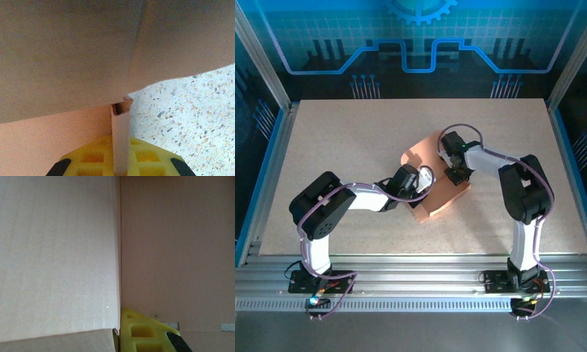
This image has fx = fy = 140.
distance from camera to the paper box @ column 73, row 55? Round it. About 3 in.
What's the spatial distance between the point at column 72, row 70 and the point at column 164, row 29? Round it. About 2 in.
I'd like the distance from the camera to the point at column 148, row 84. Round it. About 4 in.
